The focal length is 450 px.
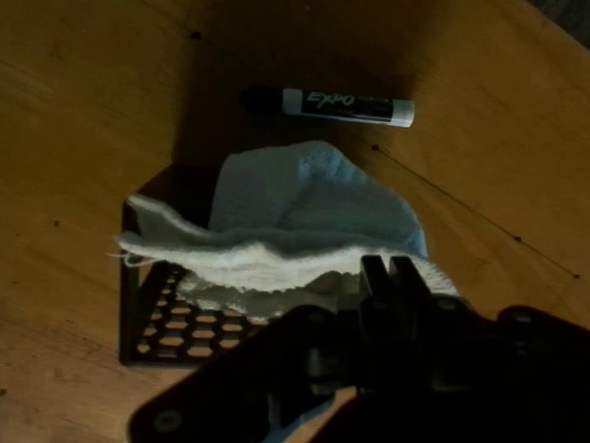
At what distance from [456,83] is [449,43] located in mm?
28

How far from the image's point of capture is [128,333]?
21.6 cm

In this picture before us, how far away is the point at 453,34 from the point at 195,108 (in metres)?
0.190

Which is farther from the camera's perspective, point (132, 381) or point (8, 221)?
point (132, 381)

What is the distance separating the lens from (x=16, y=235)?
1.064 ft

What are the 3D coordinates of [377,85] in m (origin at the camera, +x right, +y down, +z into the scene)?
(0.060, -0.098, 0.323)

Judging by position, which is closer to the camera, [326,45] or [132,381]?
[326,45]

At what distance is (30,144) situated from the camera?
0.310 metres

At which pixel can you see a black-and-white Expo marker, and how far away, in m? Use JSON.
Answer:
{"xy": [347, 106], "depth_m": 0.308}

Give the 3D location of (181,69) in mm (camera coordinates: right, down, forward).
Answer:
(-76, -103, 308)

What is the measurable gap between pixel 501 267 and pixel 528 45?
0.174 meters

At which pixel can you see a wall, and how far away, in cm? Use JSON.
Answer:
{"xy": [182, 332], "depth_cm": 24.0}

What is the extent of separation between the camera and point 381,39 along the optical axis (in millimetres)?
315

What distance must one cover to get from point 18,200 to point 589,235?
1.452 ft

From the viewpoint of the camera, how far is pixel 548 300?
384 mm

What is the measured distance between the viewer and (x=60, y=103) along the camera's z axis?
12.03 inches

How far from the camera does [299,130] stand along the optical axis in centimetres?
32.6

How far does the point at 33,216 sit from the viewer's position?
322 mm

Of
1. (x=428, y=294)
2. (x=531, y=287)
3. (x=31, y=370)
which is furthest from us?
(x=531, y=287)
